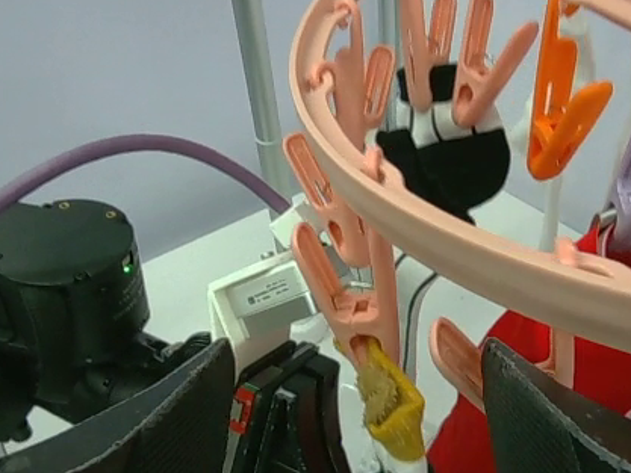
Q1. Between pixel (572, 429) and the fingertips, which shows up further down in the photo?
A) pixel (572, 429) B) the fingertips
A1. A

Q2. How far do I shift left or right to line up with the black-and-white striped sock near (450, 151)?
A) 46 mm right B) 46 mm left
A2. A

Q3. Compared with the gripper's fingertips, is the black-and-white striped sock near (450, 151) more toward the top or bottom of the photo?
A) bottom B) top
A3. B

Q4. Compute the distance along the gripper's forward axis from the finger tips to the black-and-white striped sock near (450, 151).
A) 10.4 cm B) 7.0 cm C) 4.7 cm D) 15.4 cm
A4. D

